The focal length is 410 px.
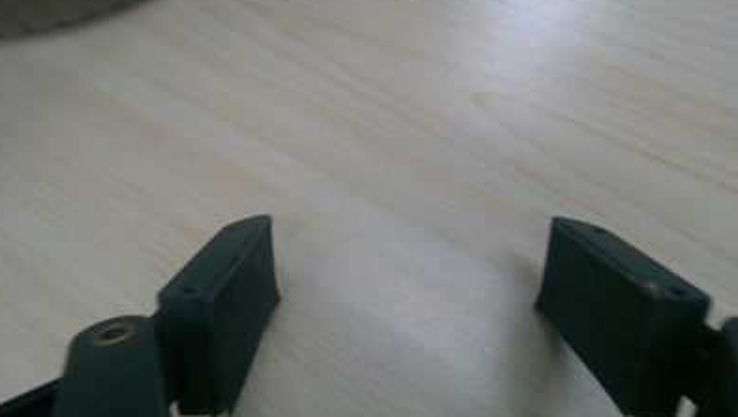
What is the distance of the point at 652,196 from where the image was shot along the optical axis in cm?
12.0

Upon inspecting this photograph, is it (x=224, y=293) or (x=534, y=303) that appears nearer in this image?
(x=224, y=293)

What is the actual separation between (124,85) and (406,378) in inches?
5.25

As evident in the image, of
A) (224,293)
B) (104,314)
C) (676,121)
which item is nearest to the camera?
(224,293)

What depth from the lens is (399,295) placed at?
0.106 m

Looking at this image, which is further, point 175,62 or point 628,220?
point 175,62

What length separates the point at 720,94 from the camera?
0.139 metres

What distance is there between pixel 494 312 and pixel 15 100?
0.553 ft

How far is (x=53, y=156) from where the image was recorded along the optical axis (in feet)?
0.420

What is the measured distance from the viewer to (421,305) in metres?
0.105

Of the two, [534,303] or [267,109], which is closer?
[534,303]

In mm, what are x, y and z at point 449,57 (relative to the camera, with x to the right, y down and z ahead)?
(29, -54, 147)

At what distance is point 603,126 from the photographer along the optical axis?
13.2cm

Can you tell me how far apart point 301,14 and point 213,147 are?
0.222 ft

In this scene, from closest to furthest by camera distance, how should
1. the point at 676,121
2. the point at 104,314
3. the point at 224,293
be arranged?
the point at 224,293 < the point at 104,314 < the point at 676,121

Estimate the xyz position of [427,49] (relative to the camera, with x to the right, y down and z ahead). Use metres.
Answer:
(0.021, -0.058, 0.149)

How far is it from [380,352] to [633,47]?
0.470 ft

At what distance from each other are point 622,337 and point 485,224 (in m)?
0.055

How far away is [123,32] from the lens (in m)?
0.155

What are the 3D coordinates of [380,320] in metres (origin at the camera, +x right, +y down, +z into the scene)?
(0.003, 0.028, 0.103)

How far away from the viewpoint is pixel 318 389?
0.314 feet

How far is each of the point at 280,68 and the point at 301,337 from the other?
9.4cm

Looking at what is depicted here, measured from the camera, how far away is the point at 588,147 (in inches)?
5.05
